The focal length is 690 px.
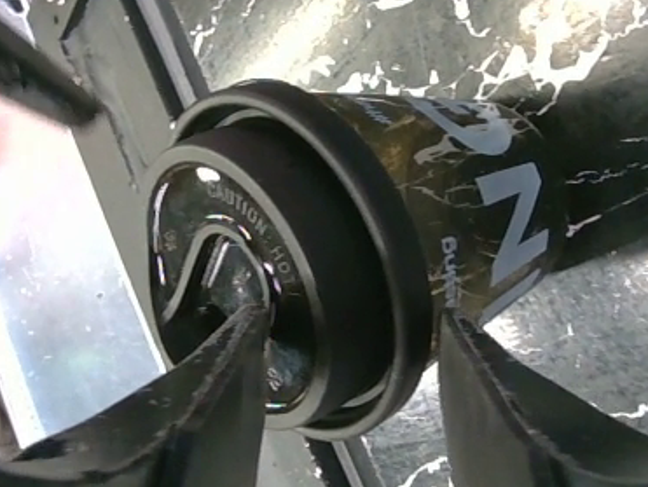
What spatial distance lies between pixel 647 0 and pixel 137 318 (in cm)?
37.6

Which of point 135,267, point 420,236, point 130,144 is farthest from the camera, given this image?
point 135,267

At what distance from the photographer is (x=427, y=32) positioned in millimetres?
235

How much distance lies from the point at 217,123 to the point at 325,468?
0.234 metres

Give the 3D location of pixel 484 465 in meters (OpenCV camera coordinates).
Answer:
(0.021, 0.029, 0.089)

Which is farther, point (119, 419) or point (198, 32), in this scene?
point (198, 32)

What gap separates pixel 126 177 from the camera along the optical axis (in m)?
0.429

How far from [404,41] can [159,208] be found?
0.395 ft

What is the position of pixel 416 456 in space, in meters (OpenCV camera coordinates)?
(0.040, 0.091, 0.292)

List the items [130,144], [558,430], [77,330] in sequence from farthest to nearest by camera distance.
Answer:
[77,330], [130,144], [558,430]

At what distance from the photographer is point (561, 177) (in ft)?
0.670

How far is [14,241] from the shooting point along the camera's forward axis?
635mm

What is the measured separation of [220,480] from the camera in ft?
0.307

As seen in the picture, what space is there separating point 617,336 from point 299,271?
120mm

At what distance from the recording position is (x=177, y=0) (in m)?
0.350

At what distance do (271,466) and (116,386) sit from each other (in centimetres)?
19.3

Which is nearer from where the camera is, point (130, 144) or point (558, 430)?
point (558, 430)

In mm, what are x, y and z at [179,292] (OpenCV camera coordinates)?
(-36, 12, 175)

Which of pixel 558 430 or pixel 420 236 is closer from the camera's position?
pixel 558 430

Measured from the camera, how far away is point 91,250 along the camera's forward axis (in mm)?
500

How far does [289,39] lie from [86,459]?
0.246m

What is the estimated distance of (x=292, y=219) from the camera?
0.136 metres

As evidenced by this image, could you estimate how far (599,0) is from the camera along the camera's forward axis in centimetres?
18.7
